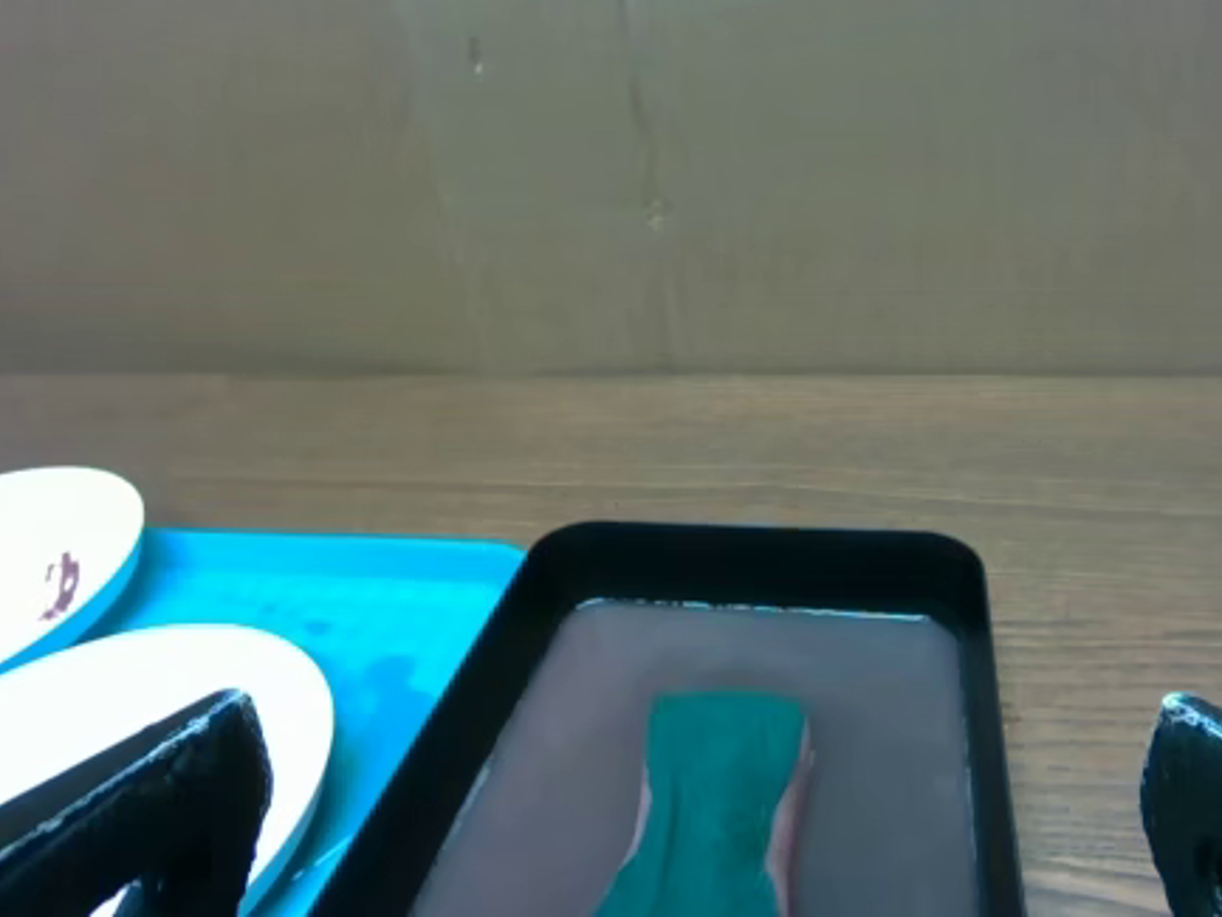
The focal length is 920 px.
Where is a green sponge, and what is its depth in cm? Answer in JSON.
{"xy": [723, 735], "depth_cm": 30.0}
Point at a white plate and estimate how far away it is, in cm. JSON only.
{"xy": [26, 723], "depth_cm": 36.1}
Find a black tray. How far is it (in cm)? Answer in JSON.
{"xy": [862, 574], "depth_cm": 38.5}
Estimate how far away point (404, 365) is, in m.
0.710
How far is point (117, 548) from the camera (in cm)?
44.5
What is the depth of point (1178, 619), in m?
0.375
